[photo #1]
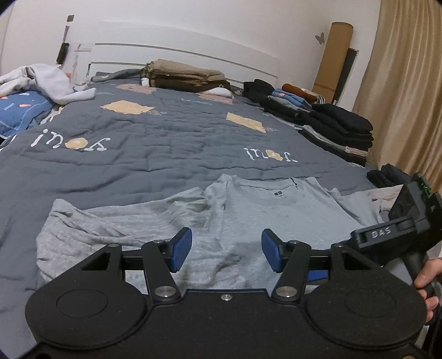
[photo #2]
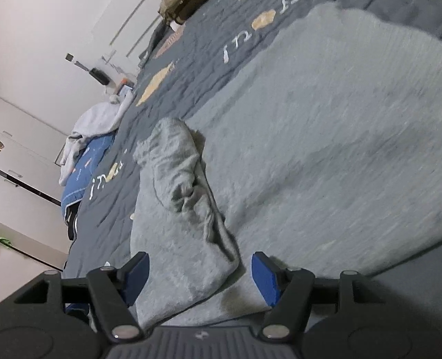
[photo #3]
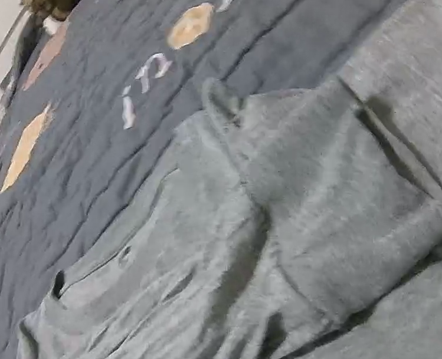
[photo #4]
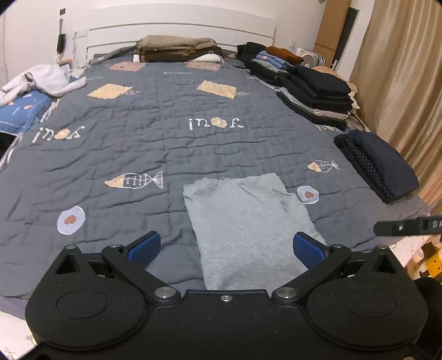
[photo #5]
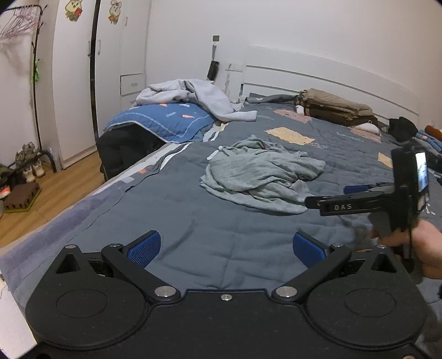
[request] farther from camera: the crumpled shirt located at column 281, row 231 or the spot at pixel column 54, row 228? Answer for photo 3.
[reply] The spot at pixel column 54, row 228.
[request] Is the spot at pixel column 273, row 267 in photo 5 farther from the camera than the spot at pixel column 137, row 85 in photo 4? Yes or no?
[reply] No.
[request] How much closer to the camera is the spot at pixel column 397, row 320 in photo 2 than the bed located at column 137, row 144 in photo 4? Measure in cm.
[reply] 49.0 centimetres.
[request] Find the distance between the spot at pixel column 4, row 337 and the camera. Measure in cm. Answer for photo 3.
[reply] 47.0 centimetres.
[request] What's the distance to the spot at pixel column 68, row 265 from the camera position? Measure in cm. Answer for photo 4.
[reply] 6.9 centimetres.
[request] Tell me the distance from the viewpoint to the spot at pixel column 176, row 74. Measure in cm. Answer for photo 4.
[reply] 109.2 centimetres.
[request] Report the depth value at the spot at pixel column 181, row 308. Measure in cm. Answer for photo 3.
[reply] 21.2 centimetres.
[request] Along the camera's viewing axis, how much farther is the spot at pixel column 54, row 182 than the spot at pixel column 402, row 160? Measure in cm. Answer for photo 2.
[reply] 180.8 centimetres.
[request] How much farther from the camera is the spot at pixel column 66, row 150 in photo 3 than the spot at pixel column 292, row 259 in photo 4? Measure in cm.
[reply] 22.6 centimetres.
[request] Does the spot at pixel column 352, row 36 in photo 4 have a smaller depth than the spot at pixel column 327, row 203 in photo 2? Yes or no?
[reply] No.
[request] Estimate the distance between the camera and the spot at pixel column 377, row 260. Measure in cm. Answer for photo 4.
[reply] 6.9 centimetres.
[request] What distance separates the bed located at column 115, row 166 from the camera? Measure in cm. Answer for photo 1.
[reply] 35.1 centimetres.
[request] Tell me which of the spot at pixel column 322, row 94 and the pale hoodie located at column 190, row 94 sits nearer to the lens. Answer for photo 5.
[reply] The pale hoodie located at column 190, row 94.
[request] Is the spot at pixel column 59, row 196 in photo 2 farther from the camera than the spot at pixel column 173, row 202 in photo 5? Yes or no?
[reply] Yes.
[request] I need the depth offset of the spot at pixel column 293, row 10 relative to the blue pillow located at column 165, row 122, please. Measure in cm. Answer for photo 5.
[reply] 53.0 centimetres.
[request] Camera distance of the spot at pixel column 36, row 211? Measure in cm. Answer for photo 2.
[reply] 170.0 centimetres.
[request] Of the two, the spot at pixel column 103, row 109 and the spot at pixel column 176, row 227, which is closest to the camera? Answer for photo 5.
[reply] The spot at pixel column 176, row 227.
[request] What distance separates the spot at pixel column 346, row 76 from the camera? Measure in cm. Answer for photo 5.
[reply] 137.6 centimetres.
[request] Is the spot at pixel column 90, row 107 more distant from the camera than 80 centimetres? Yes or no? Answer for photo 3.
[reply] No.
